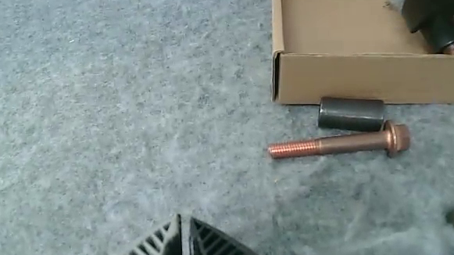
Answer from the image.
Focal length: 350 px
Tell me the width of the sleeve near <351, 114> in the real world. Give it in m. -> 0.018 metres
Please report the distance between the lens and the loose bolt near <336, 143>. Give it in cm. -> 20.1 centimetres
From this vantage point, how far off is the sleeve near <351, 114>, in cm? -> 20.5 centimetres
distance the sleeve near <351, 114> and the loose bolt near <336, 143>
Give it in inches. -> 0.8 inches
